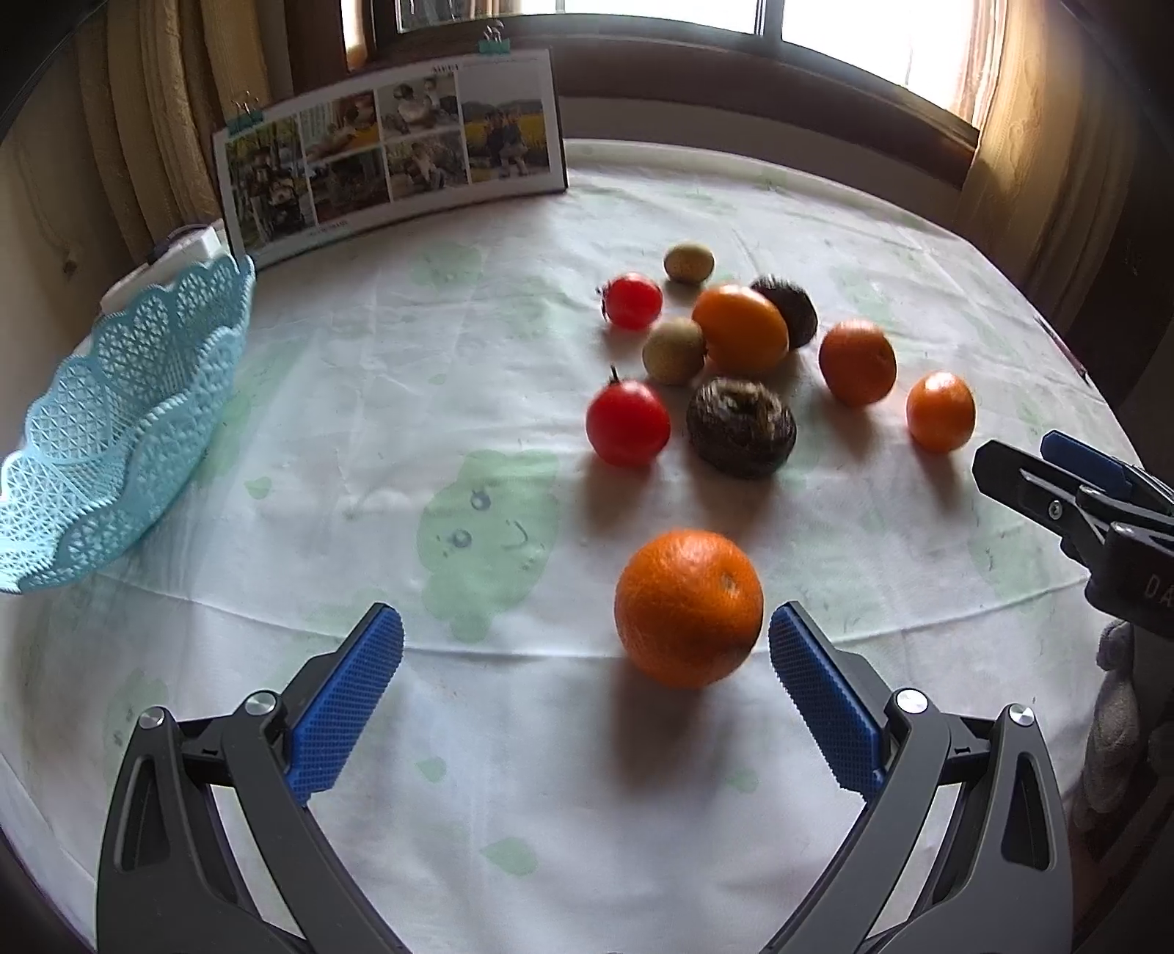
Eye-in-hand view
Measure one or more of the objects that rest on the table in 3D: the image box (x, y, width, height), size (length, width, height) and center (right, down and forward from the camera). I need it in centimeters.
orange fruit: [614, 529, 150, 160]; [3.4, 3.4, 3.4]; [2.4, 3.6, 10.8] cm
red cherry tomato: [586, 368, 85, 99]; [2.5, 2.3, 2.4]; [1.4, -1.4, 15.0] cm
dark brown mushroom: [686, 377, 110, 102]; [3.8, 2.7, 2.4]; [5.2, -1.4, 15.1] cm

